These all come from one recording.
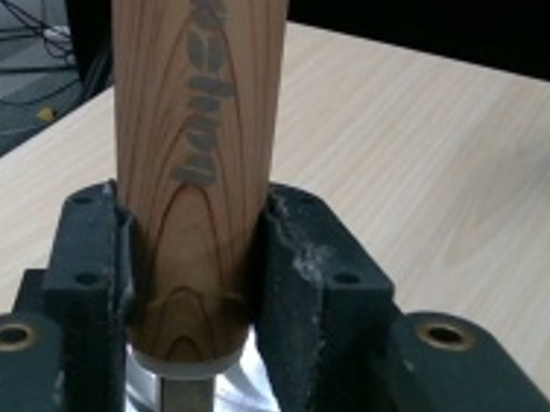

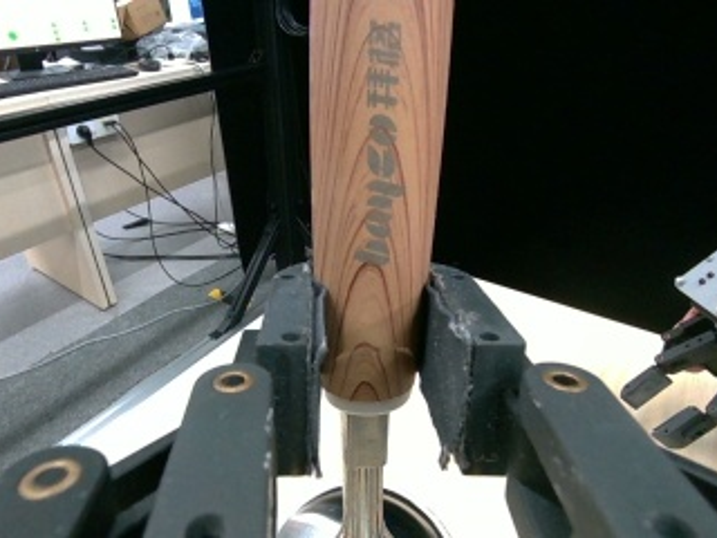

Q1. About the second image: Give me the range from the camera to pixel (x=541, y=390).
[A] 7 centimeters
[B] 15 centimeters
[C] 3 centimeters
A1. A

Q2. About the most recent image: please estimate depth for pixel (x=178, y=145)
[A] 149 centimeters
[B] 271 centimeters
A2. A

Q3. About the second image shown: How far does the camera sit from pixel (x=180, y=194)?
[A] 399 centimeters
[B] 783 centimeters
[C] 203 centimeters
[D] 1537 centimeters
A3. C

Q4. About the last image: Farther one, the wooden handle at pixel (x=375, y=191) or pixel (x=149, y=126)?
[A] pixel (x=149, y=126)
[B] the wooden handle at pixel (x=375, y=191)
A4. A

